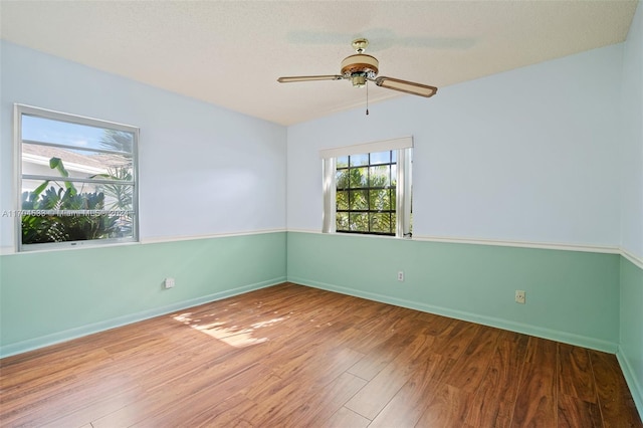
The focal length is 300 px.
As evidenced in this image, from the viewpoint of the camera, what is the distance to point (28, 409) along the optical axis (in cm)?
184

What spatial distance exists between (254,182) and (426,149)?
2.47m

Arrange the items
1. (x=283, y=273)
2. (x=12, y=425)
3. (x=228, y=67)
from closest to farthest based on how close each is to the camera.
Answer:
(x=12, y=425), (x=228, y=67), (x=283, y=273)

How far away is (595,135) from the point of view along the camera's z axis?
2.62m

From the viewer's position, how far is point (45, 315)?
8.78 ft

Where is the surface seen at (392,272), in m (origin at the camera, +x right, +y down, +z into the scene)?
(0.91, 0.75, 3.85)

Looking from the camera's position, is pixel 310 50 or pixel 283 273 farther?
pixel 283 273

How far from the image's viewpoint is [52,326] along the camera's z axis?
8.91ft

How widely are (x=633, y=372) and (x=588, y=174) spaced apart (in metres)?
1.57

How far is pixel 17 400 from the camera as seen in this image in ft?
6.31

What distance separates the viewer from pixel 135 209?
10.7ft

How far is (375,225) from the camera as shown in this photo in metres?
4.14

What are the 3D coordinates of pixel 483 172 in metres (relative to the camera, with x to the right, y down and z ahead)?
(1.72, -0.44, 3.18)

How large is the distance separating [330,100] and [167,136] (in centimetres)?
202

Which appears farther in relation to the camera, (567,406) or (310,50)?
(310,50)

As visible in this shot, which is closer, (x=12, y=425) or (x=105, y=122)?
(x=12, y=425)

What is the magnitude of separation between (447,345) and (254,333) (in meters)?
1.82

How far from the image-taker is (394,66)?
2898mm

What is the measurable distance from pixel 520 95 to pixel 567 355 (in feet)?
7.83

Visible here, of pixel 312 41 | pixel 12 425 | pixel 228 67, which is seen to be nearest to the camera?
pixel 12 425

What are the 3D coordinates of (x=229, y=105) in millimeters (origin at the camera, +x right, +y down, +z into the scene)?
(-1229, -1444, 4012)

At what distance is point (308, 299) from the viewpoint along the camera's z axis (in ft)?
13.2

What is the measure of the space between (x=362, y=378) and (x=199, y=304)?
2.44 meters
